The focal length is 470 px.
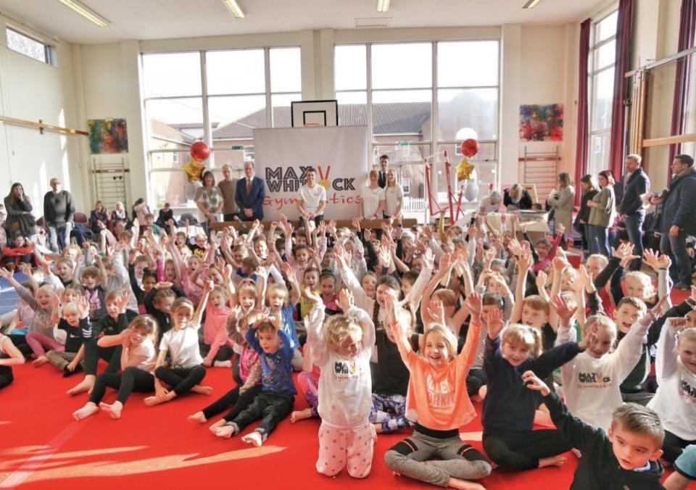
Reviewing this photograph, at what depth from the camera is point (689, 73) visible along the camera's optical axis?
6.92 meters

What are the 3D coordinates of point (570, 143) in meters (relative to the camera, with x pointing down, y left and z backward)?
(-2.39, -5.23, -11.03)

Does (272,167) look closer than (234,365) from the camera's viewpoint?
No

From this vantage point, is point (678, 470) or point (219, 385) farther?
point (219, 385)

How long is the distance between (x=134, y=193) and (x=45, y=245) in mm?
4420

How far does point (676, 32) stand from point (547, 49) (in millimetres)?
3909

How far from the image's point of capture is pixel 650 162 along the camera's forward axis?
7984 millimetres

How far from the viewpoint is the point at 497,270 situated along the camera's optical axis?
410cm

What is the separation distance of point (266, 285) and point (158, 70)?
10.7 m

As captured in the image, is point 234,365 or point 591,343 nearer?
point 591,343

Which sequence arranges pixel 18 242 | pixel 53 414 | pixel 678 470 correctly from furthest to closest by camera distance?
pixel 18 242, pixel 53 414, pixel 678 470

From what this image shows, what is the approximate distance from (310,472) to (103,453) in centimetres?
113

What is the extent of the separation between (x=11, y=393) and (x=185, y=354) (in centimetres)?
124

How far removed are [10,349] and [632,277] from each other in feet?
14.2

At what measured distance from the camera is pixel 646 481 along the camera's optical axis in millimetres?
1506

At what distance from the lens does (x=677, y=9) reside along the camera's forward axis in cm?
735

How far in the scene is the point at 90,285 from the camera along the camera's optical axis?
403cm

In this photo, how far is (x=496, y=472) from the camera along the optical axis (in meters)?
2.22

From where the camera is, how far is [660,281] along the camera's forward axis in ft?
9.65

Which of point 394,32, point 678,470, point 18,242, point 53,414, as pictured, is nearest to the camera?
point 678,470

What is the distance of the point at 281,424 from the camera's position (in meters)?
2.72

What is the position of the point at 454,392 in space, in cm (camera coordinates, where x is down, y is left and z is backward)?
(69, -50, -219)

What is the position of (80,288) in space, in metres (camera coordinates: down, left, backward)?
(0.35, 2.18, -3.82)
